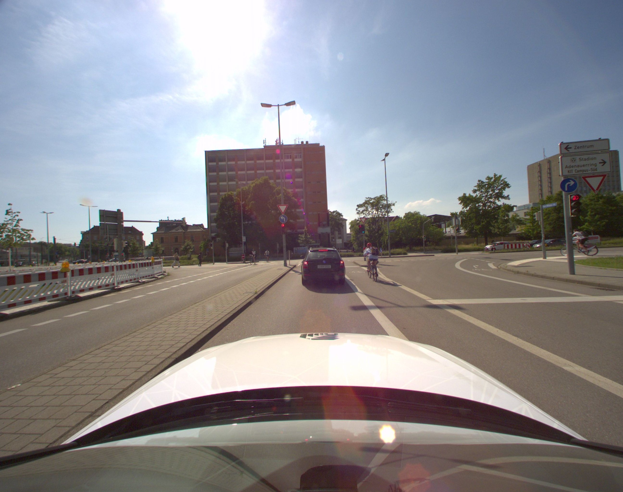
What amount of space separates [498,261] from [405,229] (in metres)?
30.3

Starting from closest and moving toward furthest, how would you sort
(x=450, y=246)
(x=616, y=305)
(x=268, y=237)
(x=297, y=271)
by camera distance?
(x=616, y=305) → (x=297, y=271) → (x=450, y=246) → (x=268, y=237)

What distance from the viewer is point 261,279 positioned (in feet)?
32.8

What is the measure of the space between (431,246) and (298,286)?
171ft

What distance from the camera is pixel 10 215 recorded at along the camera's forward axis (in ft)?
57.4

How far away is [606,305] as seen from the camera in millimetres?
5405

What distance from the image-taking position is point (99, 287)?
9536 mm

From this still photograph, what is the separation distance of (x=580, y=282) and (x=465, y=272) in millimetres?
4013

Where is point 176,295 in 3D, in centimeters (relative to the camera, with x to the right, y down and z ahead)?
(-488, 174, 817)

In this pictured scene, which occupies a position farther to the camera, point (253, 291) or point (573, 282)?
point (573, 282)

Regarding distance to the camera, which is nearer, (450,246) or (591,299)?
(591,299)

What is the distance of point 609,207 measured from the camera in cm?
5337

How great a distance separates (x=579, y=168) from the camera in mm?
9087

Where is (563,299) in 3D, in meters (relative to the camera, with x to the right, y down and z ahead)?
(6.42, 1.42, 6.05)

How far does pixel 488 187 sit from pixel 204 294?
59380mm

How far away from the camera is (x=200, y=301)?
6.16 meters

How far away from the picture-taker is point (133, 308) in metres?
6.48

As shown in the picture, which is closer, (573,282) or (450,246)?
(573,282)

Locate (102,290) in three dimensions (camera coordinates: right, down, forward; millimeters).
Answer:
(-9032, 1931, 9880)

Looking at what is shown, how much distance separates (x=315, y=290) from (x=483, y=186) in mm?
57453

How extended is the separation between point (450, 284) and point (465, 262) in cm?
928

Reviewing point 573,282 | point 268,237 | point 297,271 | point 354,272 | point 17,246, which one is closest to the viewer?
point 573,282

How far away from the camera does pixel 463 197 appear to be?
161ft
